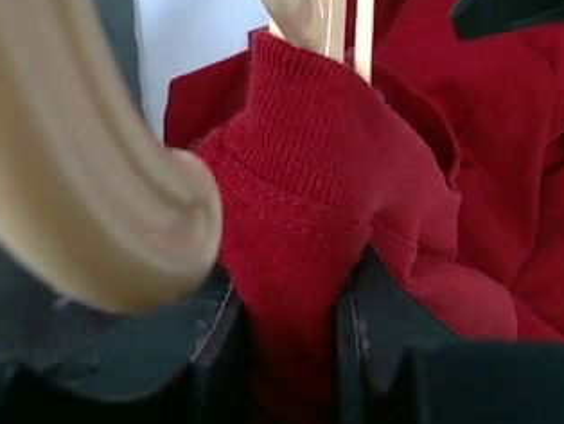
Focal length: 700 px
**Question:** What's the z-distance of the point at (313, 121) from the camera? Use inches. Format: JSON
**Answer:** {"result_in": 3.9}

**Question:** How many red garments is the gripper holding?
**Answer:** Just one.

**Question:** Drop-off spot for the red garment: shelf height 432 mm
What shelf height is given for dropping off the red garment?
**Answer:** 432 mm

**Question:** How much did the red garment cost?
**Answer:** The photo can't tell me that.

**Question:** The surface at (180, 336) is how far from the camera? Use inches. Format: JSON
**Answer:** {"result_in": 3.5}

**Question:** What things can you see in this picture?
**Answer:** A red piece of clothing with a ribbed edge, dark gripper jaws, some cream-coloured plastic pieces and a pale, flat surface behind.

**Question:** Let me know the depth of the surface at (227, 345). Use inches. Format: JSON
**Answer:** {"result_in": 3.6}

